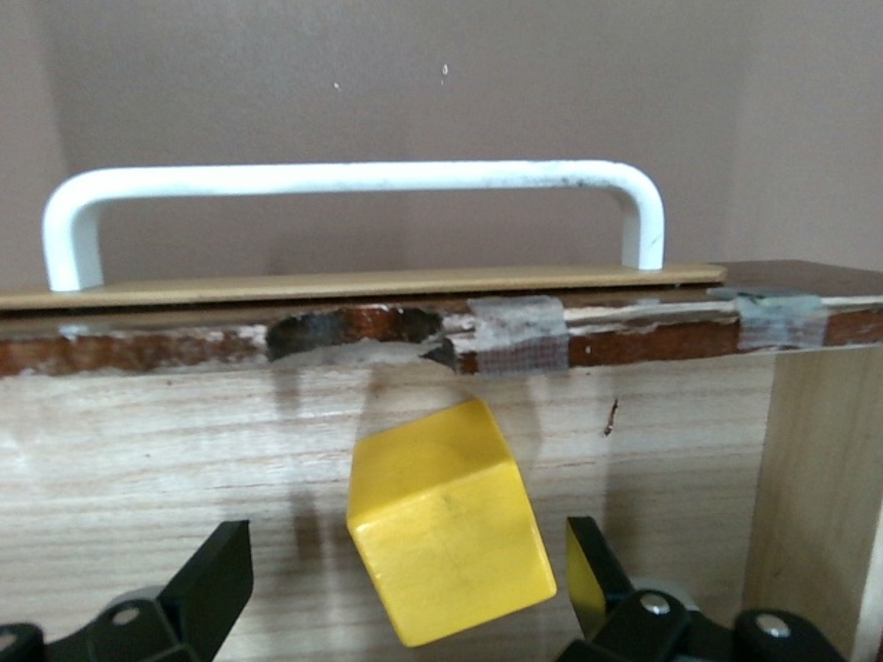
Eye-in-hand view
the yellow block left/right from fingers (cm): right 1
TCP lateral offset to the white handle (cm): left 8
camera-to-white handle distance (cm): 13
